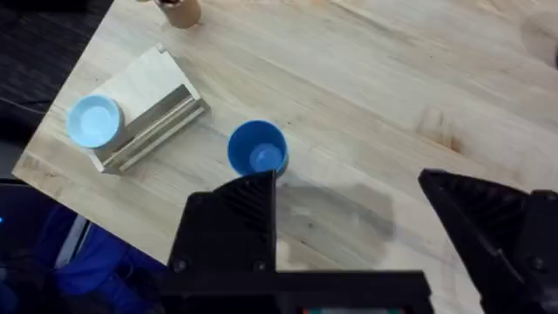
Query: Before I do anything, I need to know how wide the light blue cup at (93, 117) is.
A. 0.042 metres
B. 0.080 metres
C. 0.153 metres
Result: B.
